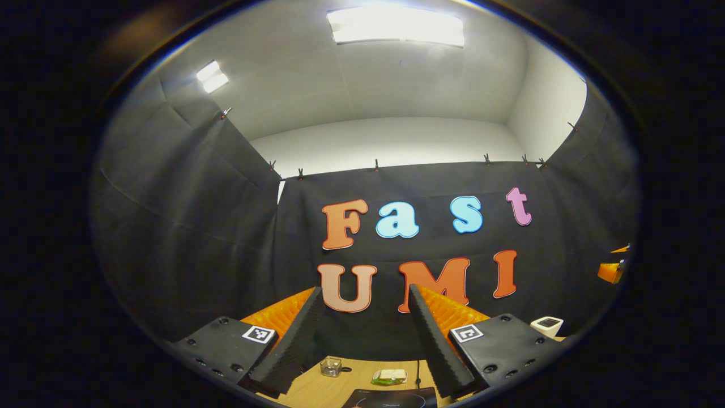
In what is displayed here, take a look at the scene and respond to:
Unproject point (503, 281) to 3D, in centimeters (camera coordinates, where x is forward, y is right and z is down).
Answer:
(54.4, 64.0, 39.5)

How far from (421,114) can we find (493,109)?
1193 millimetres

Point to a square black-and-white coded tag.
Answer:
(258, 334)

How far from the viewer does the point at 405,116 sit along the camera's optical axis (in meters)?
2.194

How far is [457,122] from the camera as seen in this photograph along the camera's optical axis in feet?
6.700

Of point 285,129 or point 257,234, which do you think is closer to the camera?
point 257,234

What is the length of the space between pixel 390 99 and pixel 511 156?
70.84 inches

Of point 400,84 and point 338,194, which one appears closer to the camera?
point 338,194

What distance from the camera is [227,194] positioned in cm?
63.8

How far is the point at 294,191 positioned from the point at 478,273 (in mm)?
1150

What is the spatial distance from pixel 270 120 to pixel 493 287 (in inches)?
122.36

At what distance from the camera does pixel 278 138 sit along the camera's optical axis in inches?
94.35

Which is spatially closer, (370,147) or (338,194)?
(338,194)

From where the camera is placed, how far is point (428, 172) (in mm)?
945

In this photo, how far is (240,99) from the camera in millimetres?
1563

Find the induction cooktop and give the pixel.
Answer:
(391, 399)

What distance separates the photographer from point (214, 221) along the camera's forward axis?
53.6 cm

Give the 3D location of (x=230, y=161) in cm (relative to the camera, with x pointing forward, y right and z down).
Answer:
(66.5, -63.9, -24.0)

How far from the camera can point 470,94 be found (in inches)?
62.76
